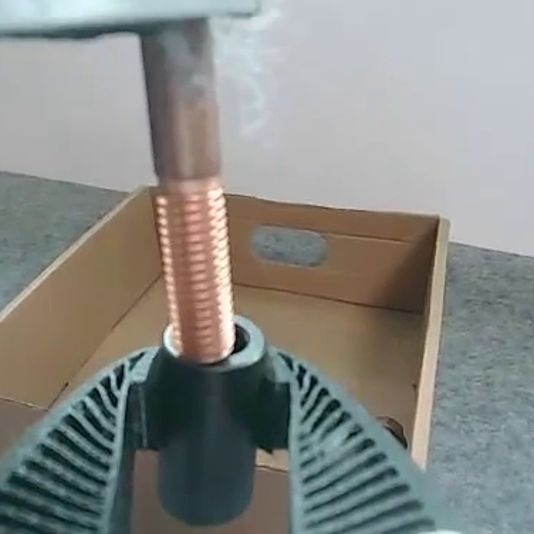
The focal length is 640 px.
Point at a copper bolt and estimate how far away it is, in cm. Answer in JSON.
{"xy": [192, 222], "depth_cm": 10.1}
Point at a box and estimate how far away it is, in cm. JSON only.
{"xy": [358, 314], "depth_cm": 39.0}
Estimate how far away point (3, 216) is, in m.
0.544
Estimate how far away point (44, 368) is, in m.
0.303
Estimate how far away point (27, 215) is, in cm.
54.5
